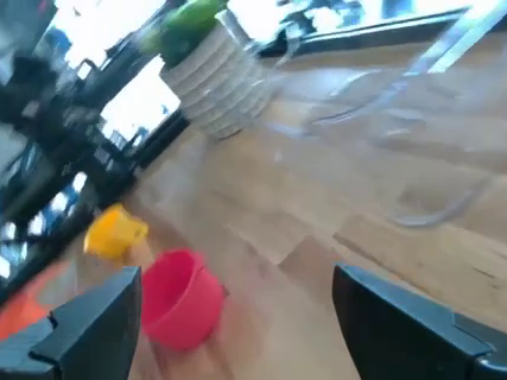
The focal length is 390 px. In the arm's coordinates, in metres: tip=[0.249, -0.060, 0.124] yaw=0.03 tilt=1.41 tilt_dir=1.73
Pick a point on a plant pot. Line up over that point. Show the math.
Plant pot: at (213, 81)
Going straight down, the gripper lands: below the image
Error right in the image ≈ -0.034 m
Error up in the image ≈ 0.440 m
Image right, in the arm's axes = (cos(yaw), sin(yaw)) = (cos(0.03), sin(0.03)) = (1.000, 0.030)
Image up, in the arm's axes = (-sin(yaw), cos(yaw)) = (-0.030, 1.000)
Move = error right × image right + error up × image up = -0.034 × (1.000, 0.030) + 0.440 × (-0.030, 1.000) = (-0.047, 0.439) m
New position = tip + move = (0.249, -0.060) + (-0.047, 0.439) = (0.202, 0.379) m
Length of the move = √((-0.047)² + 0.439²) = 0.442 m
Already lined up (within 0.02 m)? 0.442 ≥ 0.02, so no
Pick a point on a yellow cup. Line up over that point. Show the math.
Yellow cup: at (118, 230)
Going straight down, the gripper lands: below the image
Error right in the image ≈ -0.229 m
Error up in the image ≈ 0.322 m
Image right, in the arm's axes = (cos(yaw), sin(yaw)) = (cos(0.03), sin(0.03)) = (1.000, 0.030)
Image up, in the arm's axes = (-sin(yaw), cos(yaw)) = (-0.030, 1.000)
Move = error right × image right + error up × image up = -0.229 × (1.000, 0.030) + 0.322 × (-0.030, 1.000) = (-0.239, 0.315) m
New position = tip + move = (0.249, -0.060) + (-0.239, 0.315) = (0.010, 0.255) m
Length of the move = √((-0.239)² + 0.315²) = 0.395 m
Already lined up (within 0.02 m)? 0.395 ≥ 0.02, so no
